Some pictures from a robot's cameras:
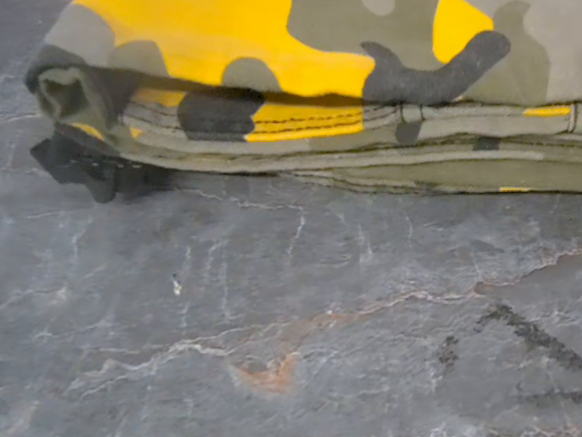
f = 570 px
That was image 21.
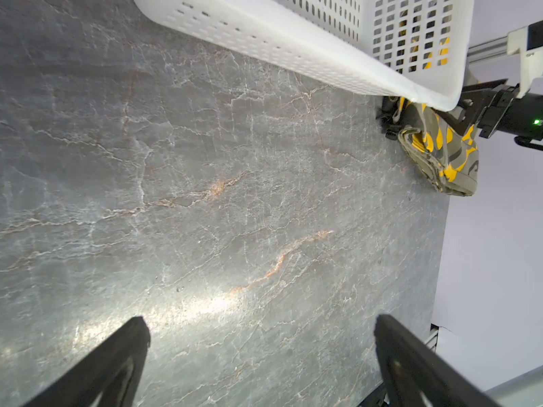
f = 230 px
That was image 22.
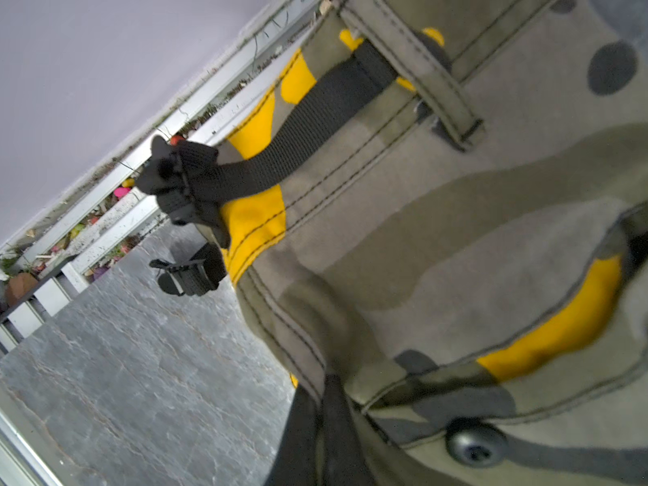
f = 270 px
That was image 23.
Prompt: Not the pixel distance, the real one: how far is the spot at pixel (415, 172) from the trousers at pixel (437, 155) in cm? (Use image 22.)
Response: 7.6 centimetres.

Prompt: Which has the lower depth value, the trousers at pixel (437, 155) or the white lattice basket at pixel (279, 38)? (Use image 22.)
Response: The white lattice basket.

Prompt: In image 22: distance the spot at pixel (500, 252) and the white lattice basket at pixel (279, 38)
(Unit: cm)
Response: 80.2 centimetres.

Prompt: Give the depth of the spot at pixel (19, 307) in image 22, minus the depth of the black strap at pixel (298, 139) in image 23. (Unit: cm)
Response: 2.7 centimetres.

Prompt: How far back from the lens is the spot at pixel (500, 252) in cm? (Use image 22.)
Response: 63.1 centimetres.

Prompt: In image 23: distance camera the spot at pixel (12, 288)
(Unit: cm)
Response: 20.8 centimetres.

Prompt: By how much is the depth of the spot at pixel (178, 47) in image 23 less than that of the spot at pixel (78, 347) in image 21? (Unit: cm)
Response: 5.0 centimetres.

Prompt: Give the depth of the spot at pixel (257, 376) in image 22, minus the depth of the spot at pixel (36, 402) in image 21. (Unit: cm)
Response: 6.7 centimetres.

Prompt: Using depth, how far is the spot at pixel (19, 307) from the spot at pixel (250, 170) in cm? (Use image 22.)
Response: 18.8 centimetres.

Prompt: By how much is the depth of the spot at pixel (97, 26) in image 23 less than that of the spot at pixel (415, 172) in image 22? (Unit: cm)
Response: 36.2 centimetres.

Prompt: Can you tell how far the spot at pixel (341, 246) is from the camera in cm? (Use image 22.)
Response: 34.2 centimetres.

